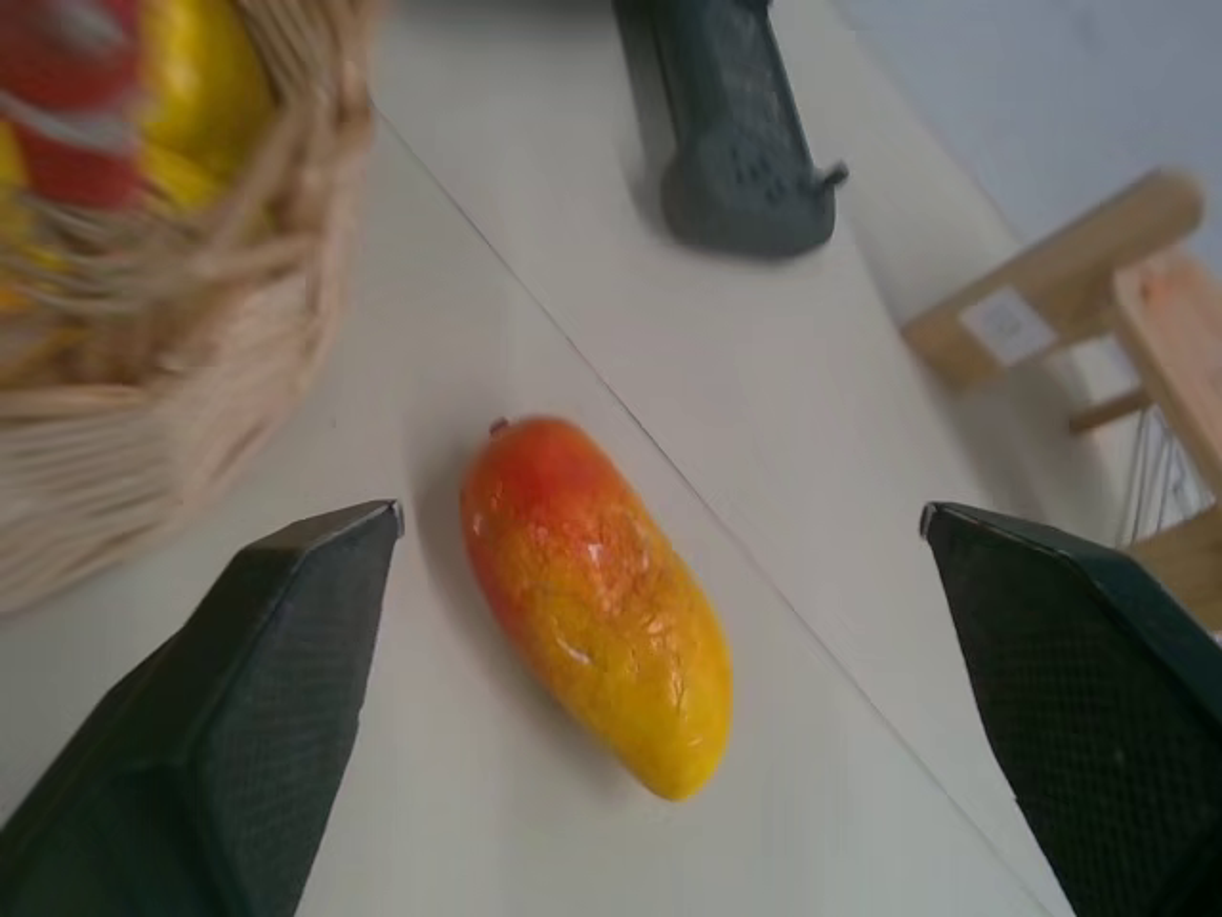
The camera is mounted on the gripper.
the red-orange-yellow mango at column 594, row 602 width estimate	5.4 cm
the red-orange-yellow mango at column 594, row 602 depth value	20.4 cm
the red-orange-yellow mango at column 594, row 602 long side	11.3 cm
